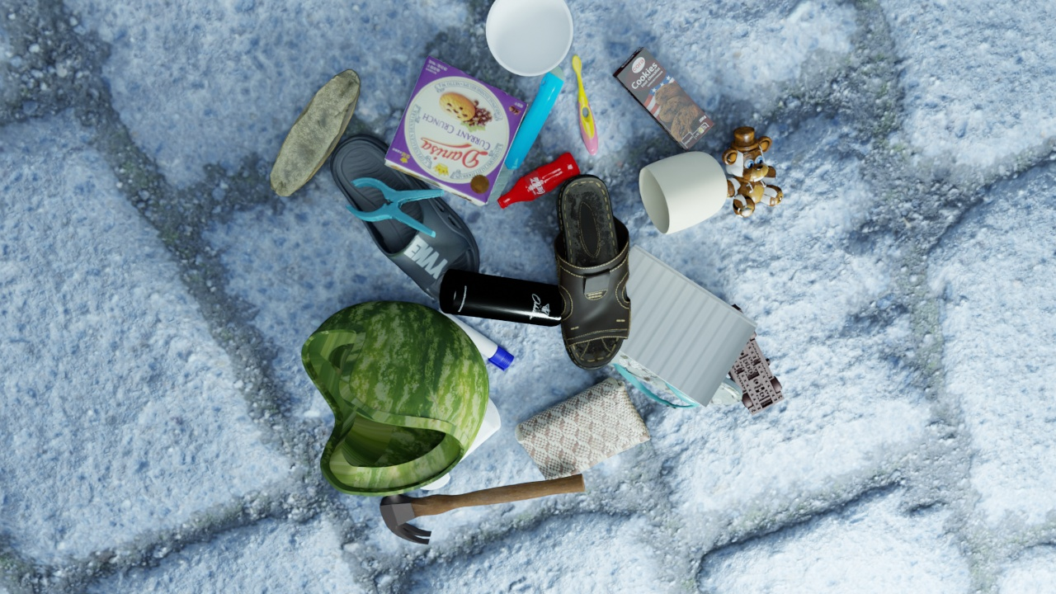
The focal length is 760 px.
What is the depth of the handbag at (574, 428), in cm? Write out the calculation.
Edges: (529, 456), (633, 404)
Real span parallel to the image plane ≈ 17.9 cm
Apparent span = √((633 - 529)² + (456 - 404)²) = 116 px
Depth = focal length · real span / apparent span = 760 · 17.9 / 116 = 117.3 cm
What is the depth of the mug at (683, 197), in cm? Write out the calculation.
Edges: (643, 204), (725, 174)
Real span parallel to the image plane ≈ 11.9 cm
Apparent span = √((725 - 643)² + (204 - 174)²) = 87 px
Depth = focal length · real span / apparent span = 760 · 11.9 / 87 = 104.0 cm
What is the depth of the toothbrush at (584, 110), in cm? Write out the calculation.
Edges: (575, 54), (593, 154)
Real span parallel to the image plane ≈ 13.8 cm
Apparent span = √((593 - 575)² + (154 - 54)²) = 102 px
Depth = focal length · real span / apparent span = 760 · 13.8 / 102 = 102.8 cm
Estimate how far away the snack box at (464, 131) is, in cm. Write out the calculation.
Edges: (395, 133), (506, 181)
Real span parallel to the image plane ≈ 15.8 cm
Apparent span = √((506 - 395)² + (181 - 133)²) = 121 px
Depth = focal length · real span / apparent span = 760 · 15.8 / 121 = 99.2 cm
